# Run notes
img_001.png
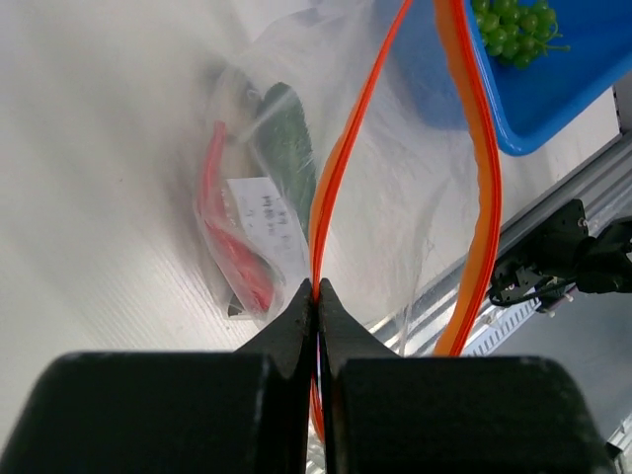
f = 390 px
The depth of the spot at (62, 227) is 30.4 centimeters.
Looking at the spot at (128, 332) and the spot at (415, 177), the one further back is the spot at (415, 177).
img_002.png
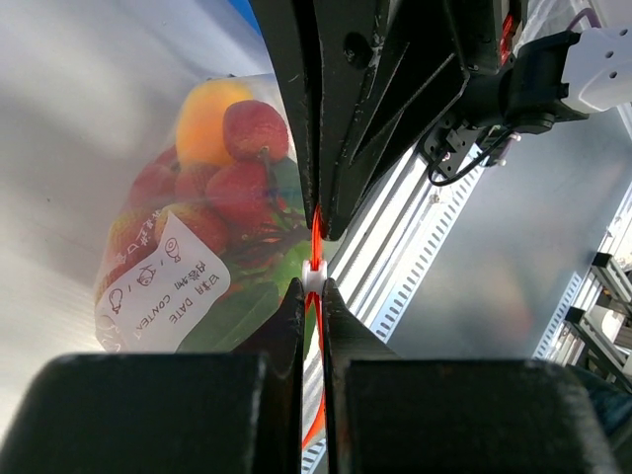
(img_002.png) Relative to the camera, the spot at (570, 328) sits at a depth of 72.9 centimeters.
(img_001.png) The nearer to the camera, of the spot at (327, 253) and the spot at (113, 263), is the spot at (113, 263).
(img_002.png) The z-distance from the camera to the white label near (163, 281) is 18.2 centimeters.
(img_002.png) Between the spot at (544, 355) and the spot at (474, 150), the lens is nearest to the spot at (474, 150).
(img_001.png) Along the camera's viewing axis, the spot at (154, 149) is 32.8 centimeters out.
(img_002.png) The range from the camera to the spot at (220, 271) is 18.0 centimeters.
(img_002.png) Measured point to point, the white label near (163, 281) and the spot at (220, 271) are 2.8 centimeters apart.
